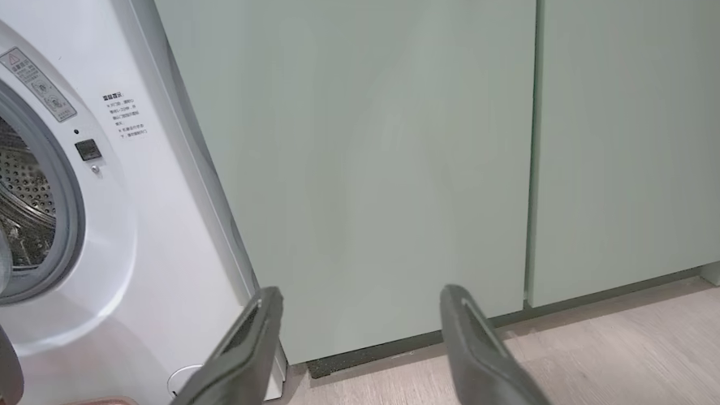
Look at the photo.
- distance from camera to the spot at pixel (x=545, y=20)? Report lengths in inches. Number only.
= 19.8
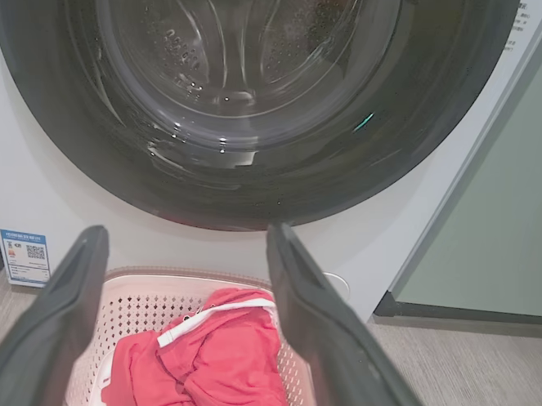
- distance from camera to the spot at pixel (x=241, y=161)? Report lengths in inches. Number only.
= 19.4
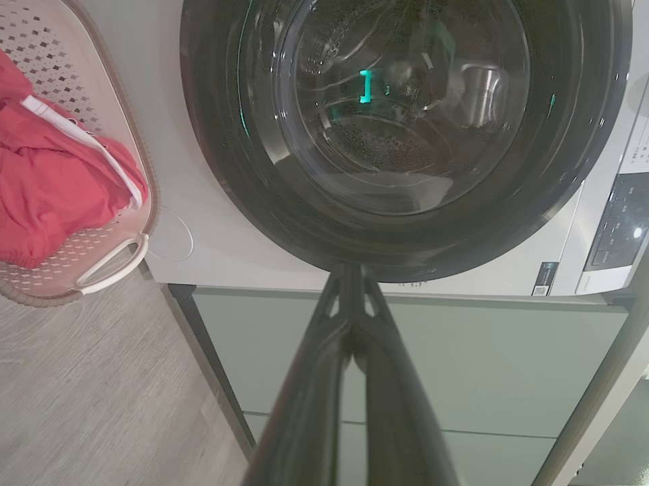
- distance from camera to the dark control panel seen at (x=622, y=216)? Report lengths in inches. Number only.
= 16.6
